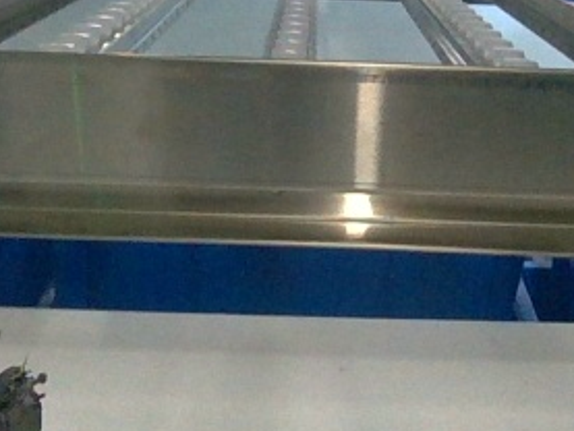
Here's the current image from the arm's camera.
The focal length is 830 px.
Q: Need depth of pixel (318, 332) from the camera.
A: 509 millimeters
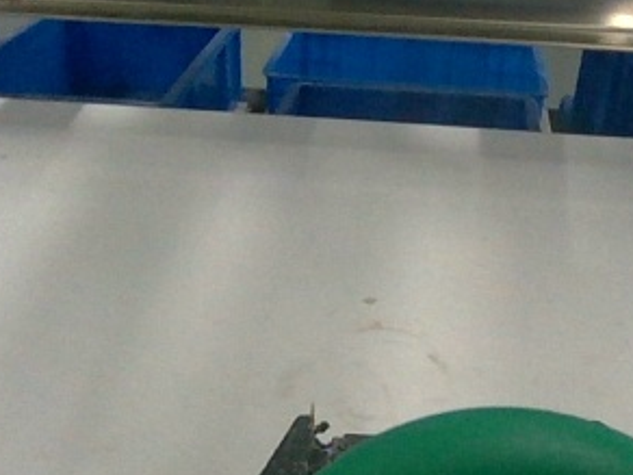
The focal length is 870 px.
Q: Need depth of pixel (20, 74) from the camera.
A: 1496 millimeters
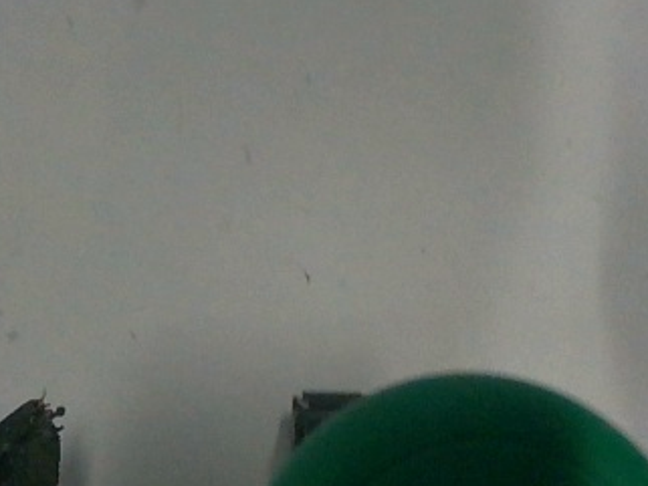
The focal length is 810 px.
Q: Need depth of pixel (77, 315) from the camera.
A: 134 millimeters
